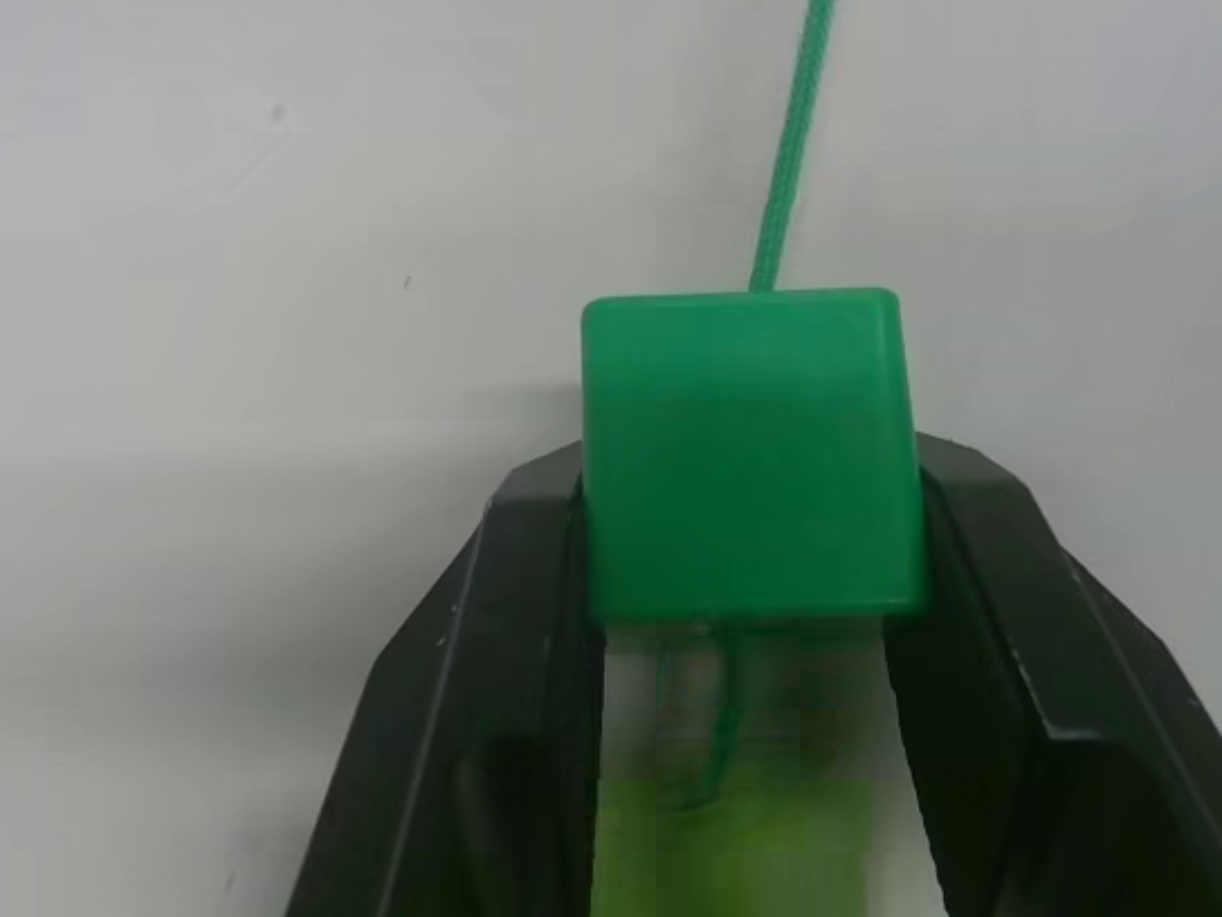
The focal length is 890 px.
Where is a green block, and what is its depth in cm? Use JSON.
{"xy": [753, 479], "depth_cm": 7.2}
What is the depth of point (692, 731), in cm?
8.8
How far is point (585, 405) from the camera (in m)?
0.077
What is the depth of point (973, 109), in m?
0.111
